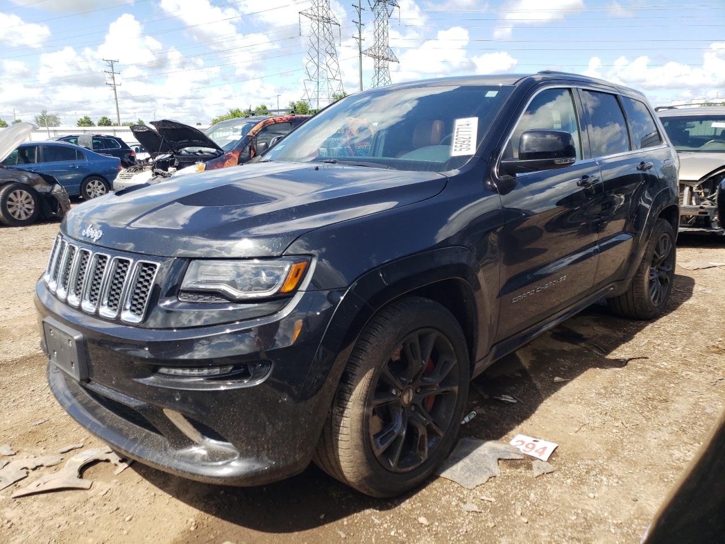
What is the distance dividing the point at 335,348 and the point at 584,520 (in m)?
1.29

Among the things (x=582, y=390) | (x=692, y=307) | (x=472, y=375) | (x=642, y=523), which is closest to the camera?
(x=642, y=523)

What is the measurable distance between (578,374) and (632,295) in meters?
1.15

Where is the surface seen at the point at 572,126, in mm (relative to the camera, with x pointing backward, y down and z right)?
(-3453, -901, 1301)

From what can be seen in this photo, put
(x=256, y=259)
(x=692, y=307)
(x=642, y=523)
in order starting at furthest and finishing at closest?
1. (x=692, y=307)
2. (x=642, y=523)
3. (x=256, y=259)

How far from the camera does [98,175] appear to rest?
13.4 metres

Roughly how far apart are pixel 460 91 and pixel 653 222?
2.14 metres

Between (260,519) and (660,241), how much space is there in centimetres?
385

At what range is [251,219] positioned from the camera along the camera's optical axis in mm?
2004

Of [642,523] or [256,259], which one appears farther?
[642,523]

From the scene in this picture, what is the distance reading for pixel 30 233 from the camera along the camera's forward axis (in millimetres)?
9805

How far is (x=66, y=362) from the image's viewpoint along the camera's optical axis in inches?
85.5

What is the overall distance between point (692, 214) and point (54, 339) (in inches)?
299

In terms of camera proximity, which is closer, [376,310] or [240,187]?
[376,310]

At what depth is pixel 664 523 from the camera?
1026 mm

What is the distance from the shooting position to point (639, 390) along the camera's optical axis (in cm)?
340

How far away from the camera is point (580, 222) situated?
10.7ft

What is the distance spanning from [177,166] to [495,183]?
27.3ft

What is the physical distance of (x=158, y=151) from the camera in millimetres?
10328

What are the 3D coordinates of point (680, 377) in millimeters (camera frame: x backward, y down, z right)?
(-3588, 677, 2048)

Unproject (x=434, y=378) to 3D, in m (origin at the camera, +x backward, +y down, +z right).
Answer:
(-2.40, 0.46, 0.31)

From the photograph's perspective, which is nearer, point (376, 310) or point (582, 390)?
point (376, 310)

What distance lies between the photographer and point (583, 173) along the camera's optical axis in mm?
3330
